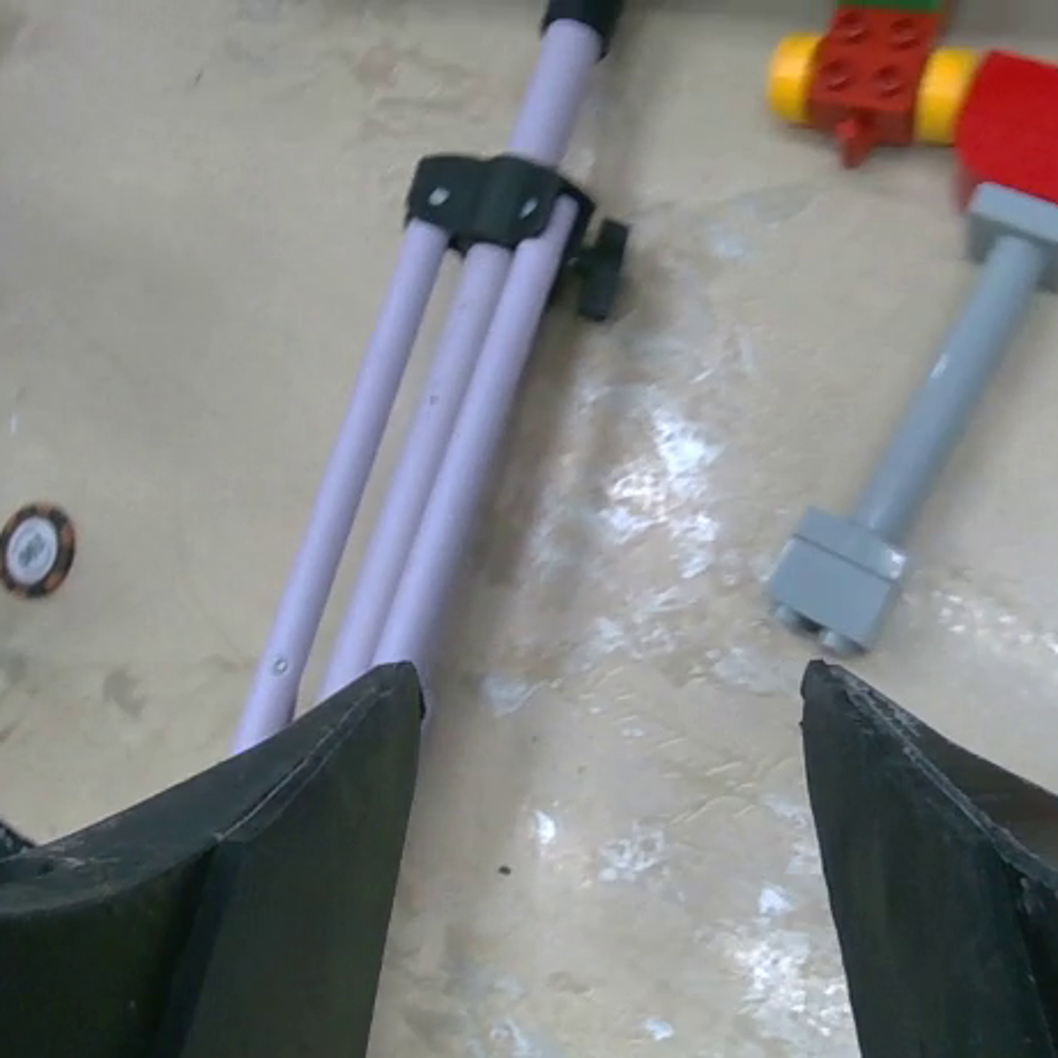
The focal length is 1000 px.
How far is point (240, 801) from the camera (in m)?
0.091
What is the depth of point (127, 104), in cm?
43.5
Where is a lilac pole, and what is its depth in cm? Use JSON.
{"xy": [571, 56], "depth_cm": 32.5}
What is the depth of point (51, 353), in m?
0.426
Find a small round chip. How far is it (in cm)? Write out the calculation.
Position in the image: (37, 539)
Edge pixels: (35, 504), (35, 596)
Span in pixels = 596 - 504 = 92 px
Real span ~ 3.9 cm
Distance from the camera = focal length * real span / span in pixels = 1000 * 3.9 / 92 = 42.4 cm
